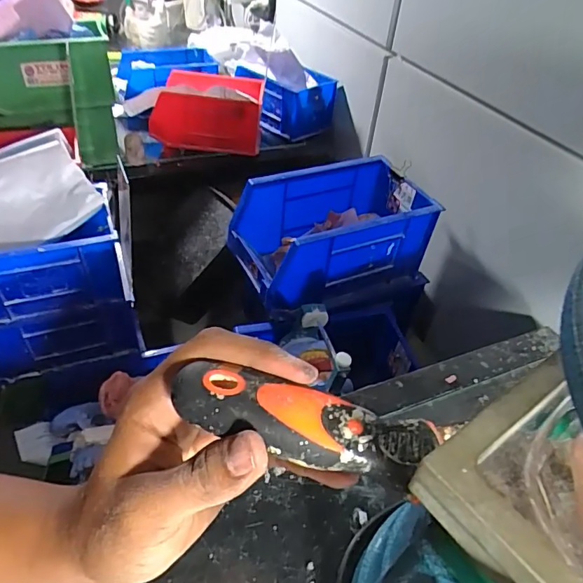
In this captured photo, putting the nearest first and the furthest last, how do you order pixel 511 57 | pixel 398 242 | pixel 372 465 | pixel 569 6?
pixel 372 465, pixel 398 242, pixel 569 6, pixel 511 57

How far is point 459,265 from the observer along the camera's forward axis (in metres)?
0.61

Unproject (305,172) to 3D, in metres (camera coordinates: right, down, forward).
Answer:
(0.017, -0.147, 0.573)

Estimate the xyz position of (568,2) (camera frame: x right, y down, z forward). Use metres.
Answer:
(0.439, -0.458, 0.740)

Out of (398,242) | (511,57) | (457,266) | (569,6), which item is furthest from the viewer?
(511,57)

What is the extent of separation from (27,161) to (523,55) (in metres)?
0.88

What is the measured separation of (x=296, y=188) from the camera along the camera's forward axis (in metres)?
0.57

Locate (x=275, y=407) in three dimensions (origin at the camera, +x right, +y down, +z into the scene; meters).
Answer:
(-0.006, 0.047, 0.189)

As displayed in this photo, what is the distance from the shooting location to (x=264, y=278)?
1.715 feet

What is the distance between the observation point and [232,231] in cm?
57.3

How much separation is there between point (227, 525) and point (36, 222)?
0.32m

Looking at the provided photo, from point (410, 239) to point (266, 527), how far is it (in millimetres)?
368

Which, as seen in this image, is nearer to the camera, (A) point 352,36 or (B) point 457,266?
(B) point 457,266

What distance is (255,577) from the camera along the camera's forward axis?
0.976 feet

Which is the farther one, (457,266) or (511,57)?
(511,57)

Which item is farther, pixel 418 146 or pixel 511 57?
pixel 511 57

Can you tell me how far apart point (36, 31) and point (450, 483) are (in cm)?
67.7

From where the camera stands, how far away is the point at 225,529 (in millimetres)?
317

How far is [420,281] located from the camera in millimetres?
621

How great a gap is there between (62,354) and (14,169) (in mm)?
195

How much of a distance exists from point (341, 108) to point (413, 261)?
32.0 cm

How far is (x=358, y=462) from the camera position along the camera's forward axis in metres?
0.18

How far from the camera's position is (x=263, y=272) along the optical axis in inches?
20.95
